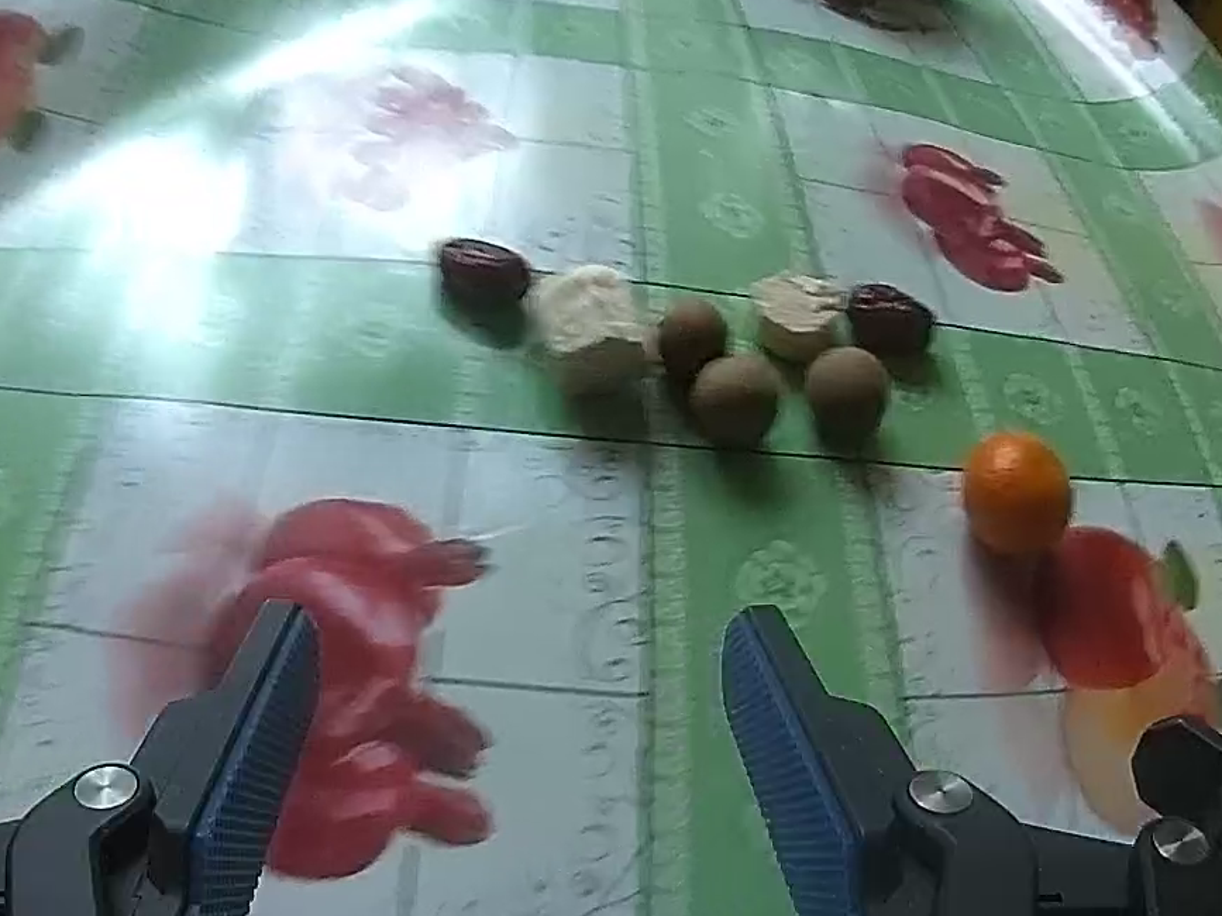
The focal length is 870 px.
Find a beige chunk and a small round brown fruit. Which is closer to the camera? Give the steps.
Beige chunk: pixel (798, 307), depth ≈ 23.9 cm
Small round brown fruit: pixel (736, 396), depth ≈ 21.2 cm
Comparison: 21.2 < 23.9
Closer to the camera: small round brown fruit
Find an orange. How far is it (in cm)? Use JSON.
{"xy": [1018, 479], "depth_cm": 19.3}
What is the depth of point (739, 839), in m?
0.16
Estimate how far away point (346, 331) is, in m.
0.24
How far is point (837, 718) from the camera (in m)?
0.09
